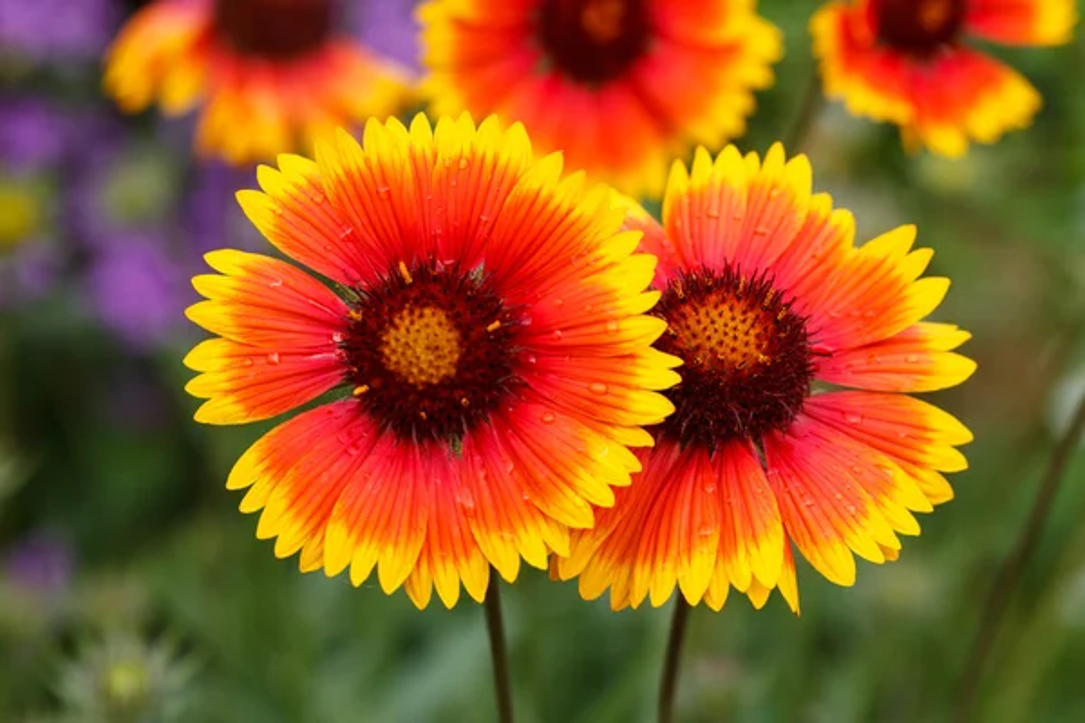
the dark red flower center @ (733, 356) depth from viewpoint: 28.9 cm
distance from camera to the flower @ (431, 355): 29.0 cm
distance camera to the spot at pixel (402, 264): 29.3 cm
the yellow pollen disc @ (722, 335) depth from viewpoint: 28.8 cm
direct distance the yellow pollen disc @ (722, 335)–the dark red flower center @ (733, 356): 0.4 cm
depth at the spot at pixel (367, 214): 28.8 cm
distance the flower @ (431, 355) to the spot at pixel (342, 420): 1.6 cm
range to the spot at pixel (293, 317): 29.0 cm
